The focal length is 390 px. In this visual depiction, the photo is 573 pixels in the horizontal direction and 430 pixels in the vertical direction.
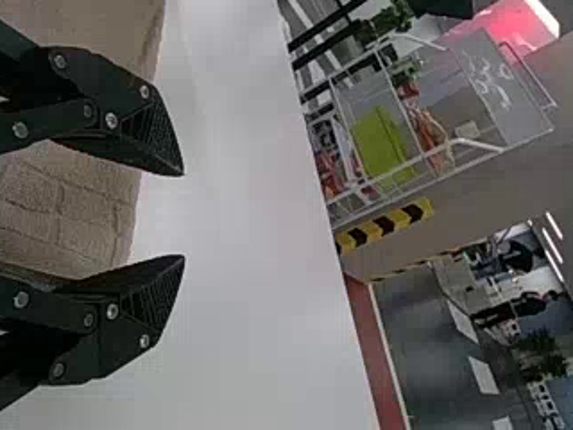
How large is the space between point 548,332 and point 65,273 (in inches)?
443.49

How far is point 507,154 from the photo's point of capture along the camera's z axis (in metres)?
2.085

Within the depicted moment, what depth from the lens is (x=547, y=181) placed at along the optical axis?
2244mm

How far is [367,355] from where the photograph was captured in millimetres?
2761

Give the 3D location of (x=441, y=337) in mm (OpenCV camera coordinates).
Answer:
(2012, 1594, 4886)

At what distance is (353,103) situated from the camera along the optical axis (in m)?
2.269

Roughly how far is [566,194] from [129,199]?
9.512ft

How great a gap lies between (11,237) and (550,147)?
239.6 cm

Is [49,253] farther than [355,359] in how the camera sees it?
No

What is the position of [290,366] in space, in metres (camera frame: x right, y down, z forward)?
(0.005, 0.142, 0.367)

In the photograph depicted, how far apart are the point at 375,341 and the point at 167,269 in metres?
3.054

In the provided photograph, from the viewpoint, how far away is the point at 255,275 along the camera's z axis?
1.255 feet

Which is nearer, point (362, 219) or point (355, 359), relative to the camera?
point (355, 359)

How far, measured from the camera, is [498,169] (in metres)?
2.100

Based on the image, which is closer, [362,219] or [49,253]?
[49,253]

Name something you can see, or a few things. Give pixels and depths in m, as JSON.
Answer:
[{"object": "towel", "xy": [68, 210], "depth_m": 0.230}]

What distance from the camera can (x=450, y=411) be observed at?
3.858m

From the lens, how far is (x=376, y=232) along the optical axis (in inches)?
95.70
